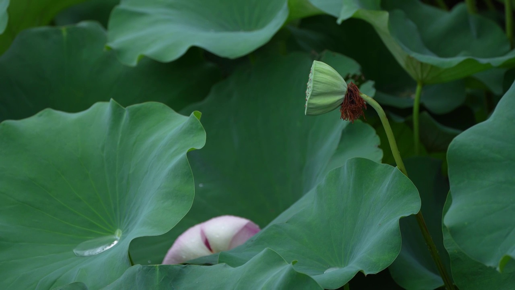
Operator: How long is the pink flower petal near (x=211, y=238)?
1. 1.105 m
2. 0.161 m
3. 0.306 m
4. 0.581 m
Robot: 2
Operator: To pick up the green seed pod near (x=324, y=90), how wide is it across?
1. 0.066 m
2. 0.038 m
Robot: 1
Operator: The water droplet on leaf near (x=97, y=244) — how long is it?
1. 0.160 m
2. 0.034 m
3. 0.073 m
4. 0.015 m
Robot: 3
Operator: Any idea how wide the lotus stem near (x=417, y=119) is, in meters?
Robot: 0.012 m
